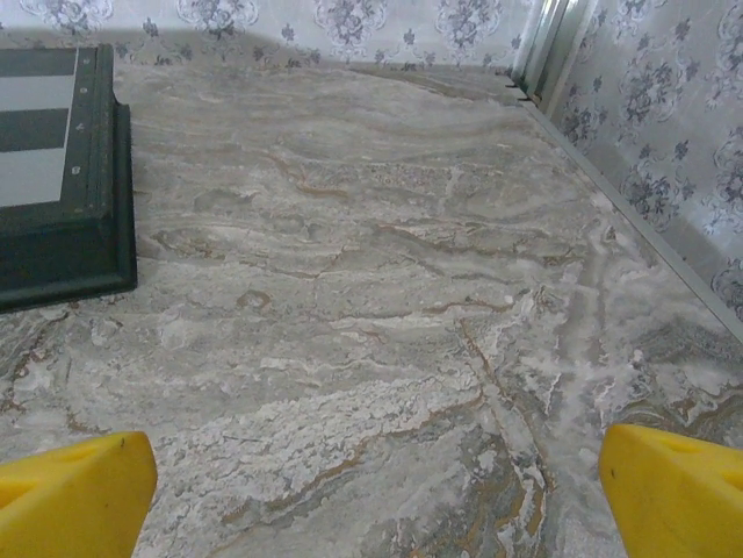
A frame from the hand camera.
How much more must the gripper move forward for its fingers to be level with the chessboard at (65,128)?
15.8 cm
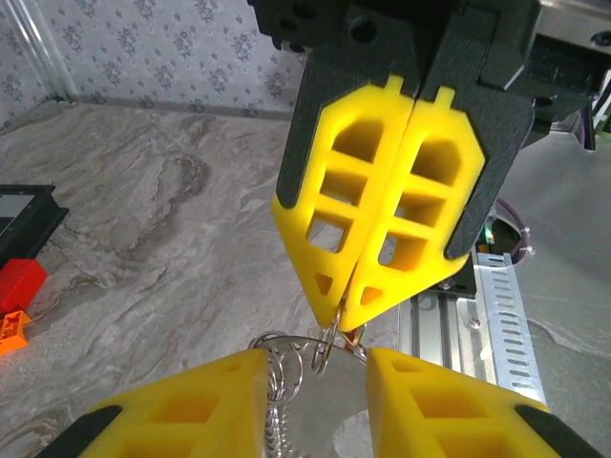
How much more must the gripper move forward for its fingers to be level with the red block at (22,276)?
26.2 cm
